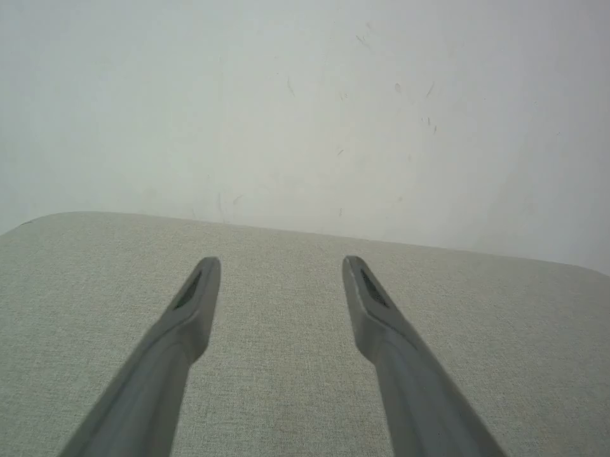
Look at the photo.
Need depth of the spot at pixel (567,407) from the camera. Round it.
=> 11 in
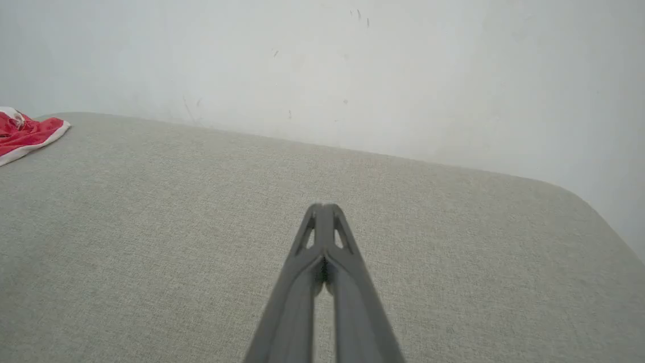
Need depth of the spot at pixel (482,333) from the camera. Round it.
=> 9 in
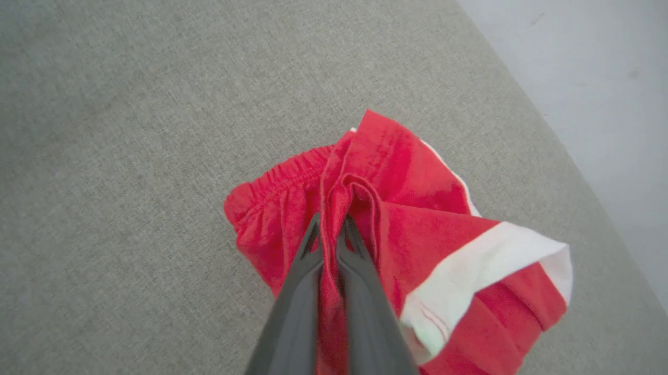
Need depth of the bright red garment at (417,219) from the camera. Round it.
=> 4 in
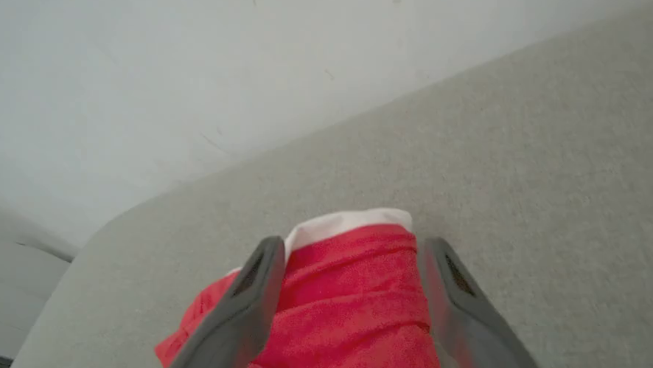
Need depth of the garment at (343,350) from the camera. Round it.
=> 6 in
